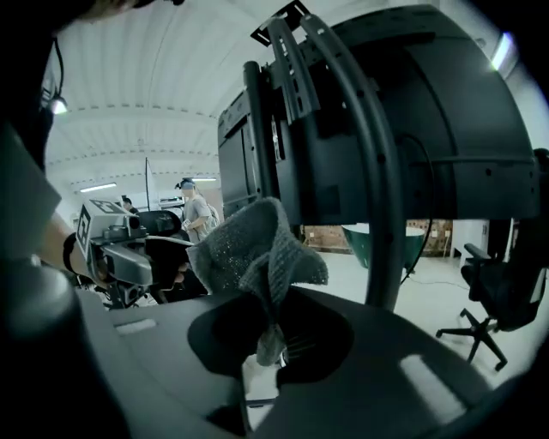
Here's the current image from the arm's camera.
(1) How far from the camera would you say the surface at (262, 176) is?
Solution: Approximately 0.256 m.
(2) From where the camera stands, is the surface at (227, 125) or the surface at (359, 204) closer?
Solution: The surface at (359, 204).
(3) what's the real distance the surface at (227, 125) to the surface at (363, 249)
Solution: Approximately 2.057 m.
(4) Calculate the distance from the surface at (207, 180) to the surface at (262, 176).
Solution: Approximately 4.770 m.
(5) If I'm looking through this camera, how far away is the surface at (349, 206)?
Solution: Approximately 0.237 m.
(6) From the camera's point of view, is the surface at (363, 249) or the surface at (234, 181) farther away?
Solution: The surface at (363, 249).
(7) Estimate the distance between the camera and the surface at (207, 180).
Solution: Approximately 4.210 m.
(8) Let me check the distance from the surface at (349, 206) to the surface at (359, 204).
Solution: Approximately 0.021 m.
